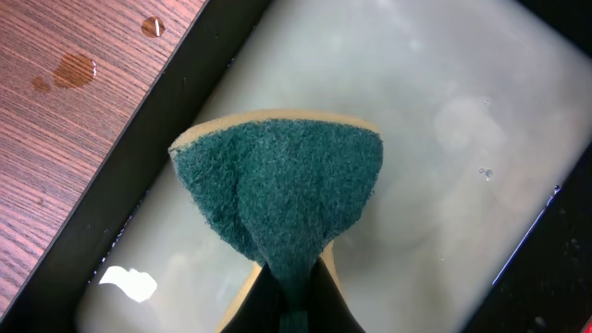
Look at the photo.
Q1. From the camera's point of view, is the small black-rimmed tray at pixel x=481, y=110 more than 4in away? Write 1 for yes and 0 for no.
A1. 1

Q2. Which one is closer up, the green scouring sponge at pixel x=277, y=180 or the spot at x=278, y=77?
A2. The green scouring sponge at pixel x=277, y=180 is nearer.

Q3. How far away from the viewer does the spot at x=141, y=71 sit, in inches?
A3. The camera is 5.6in from the spot at x=141, y=71.

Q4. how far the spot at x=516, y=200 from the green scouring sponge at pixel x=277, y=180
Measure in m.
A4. The distance is about 0.141m.

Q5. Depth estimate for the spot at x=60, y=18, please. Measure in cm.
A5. Maybe 13.8cm.

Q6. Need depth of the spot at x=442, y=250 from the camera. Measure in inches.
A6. 6.0in.

